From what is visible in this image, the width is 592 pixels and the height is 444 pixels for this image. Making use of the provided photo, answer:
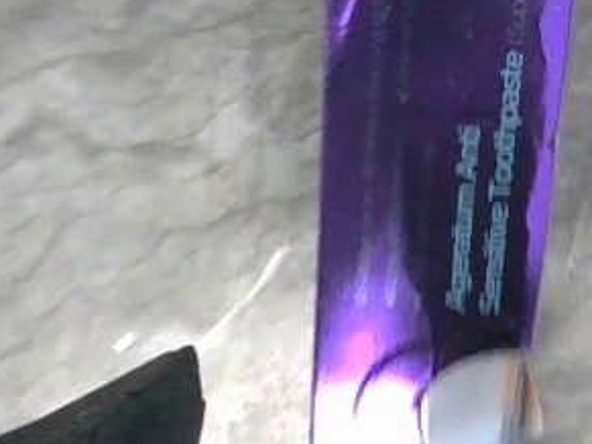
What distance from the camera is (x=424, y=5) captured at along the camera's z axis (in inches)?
5.49

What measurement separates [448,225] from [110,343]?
0.347ft

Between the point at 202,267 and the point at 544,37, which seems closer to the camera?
the point at 544,37

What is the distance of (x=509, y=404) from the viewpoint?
0.160 metres

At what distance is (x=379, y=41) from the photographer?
14.2cm

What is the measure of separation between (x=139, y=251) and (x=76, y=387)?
4.0cm

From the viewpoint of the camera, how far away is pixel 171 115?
0.205m

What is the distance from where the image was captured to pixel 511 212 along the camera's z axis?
0.475 feet

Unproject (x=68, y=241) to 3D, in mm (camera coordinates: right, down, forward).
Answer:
(-51, 5, 217)

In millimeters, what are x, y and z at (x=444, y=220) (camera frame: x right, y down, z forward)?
(25, 0, 147)

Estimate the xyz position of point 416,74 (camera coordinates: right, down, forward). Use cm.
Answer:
(1.9, -2.4, 14.2)

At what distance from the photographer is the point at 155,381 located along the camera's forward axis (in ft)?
0.440

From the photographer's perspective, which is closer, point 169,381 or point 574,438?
point 169,381

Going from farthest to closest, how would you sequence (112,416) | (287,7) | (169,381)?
1. (287,7)
2. (169,381)
3. (112,416)

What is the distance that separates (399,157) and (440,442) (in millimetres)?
53

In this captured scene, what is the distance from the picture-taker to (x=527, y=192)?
5.66 inches

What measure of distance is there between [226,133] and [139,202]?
2.6 centimetres

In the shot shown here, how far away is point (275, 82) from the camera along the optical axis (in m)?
0.198

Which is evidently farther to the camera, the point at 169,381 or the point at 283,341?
the point at 283,341

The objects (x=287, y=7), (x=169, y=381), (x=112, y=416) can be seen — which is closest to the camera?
(x=112, y=416)

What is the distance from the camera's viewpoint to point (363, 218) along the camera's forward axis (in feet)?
0.491

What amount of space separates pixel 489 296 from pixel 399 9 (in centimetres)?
5.0

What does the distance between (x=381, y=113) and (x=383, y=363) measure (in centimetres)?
4.4
